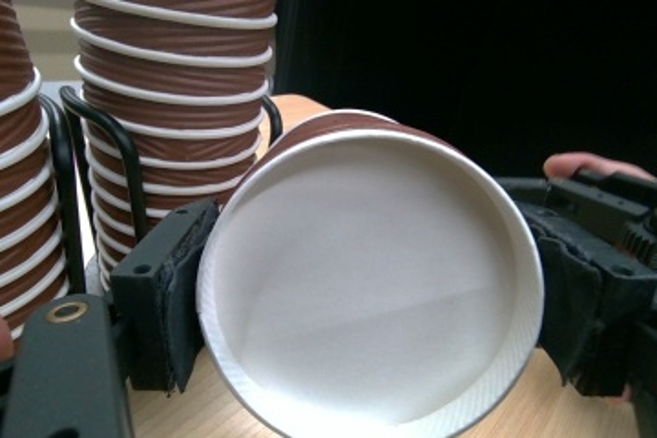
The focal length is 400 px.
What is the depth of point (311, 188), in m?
0.081
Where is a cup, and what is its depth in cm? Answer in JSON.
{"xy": [369, 274], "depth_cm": 8.4}
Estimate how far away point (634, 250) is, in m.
0.184
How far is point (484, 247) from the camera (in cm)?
8.2
